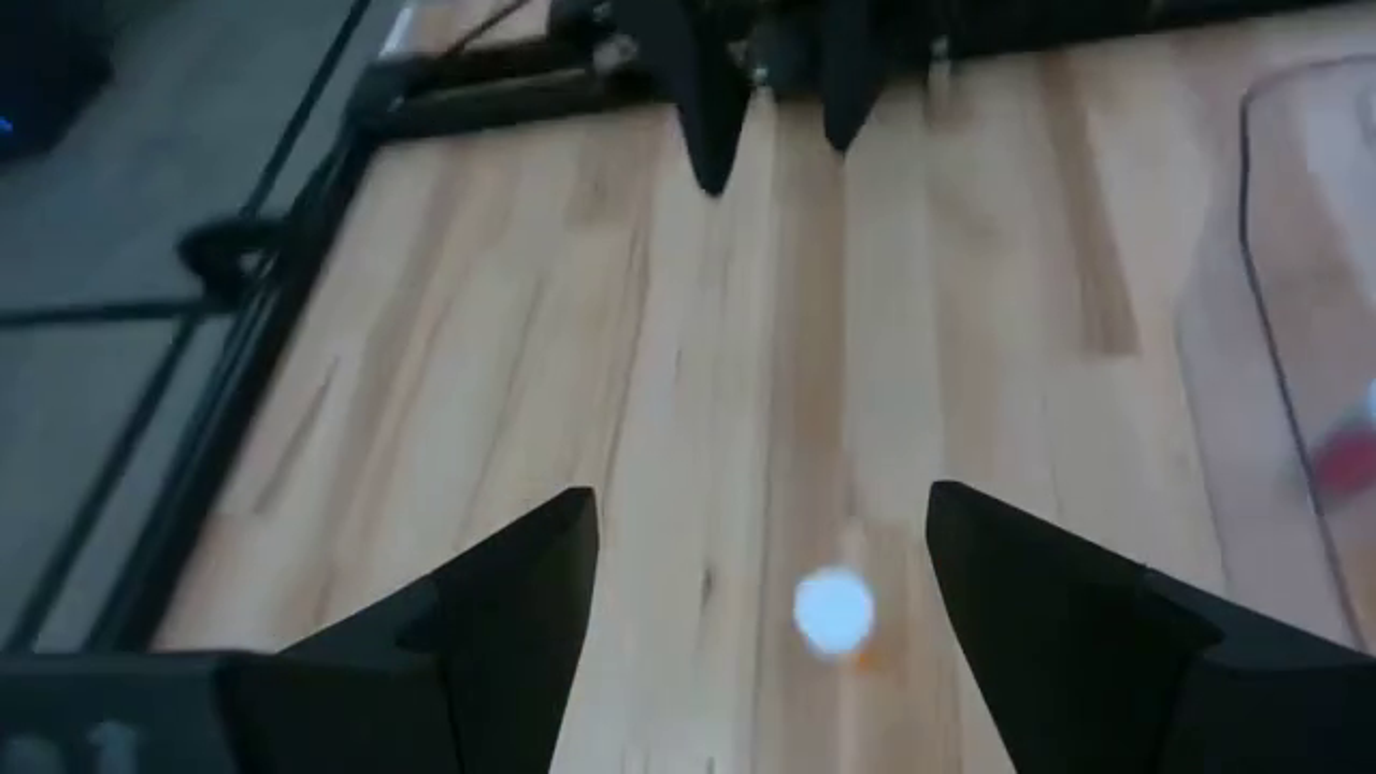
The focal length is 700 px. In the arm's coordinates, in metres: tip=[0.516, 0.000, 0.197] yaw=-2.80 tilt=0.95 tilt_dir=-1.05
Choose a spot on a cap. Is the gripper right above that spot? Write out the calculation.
Cap: pixel (837, 609)
Going straight down, the gripper lands at: (843, 713)
Error right in the picture ≈ 0.005 m
Error up in the picture ≈ 0.023 m
Picture right, in the arm's axes = (cos(yaw), sin(yaw)) = (cos(-2.80), sin(-2.80)) = (-0.942, -0.335)
Picture up, in the arm's axes = (-sin(yaw), cos(yaw)) = (0.335, -0.942)
Move = error right × picture right + error up × picture up = 0.005 × (-0.942, -0.335) + 0.023 × (0.335, -0.942) = (0.003, -0.023) m
Goal = tip + move = (0.516, 0.000) + (0.003, -0.023) = (0.519, -0.023) m
Length of the move = √(0.003² + (-0.023)²) = 0.023 m
Lined up (within 0.02 m)? 0.023 ≥ 0.02, so no
